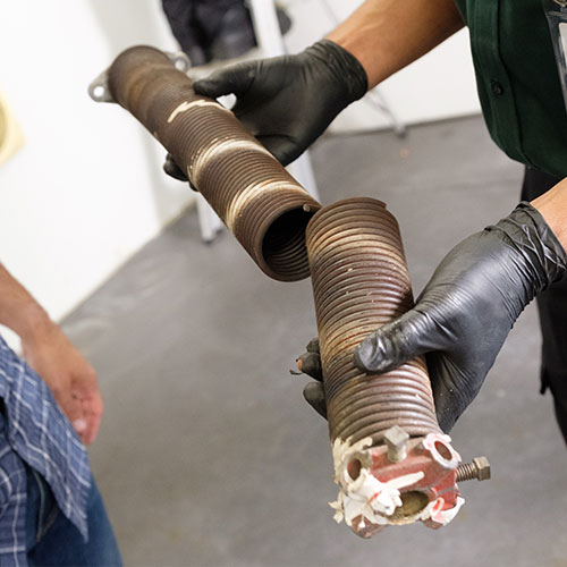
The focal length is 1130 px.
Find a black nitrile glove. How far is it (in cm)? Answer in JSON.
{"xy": [290, 94], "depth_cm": 97.7}
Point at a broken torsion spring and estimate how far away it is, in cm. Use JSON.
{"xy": [375, 405], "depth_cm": 67.3}
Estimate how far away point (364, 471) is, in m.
0.640
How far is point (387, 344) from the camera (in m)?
0.680
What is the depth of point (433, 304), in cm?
69.6
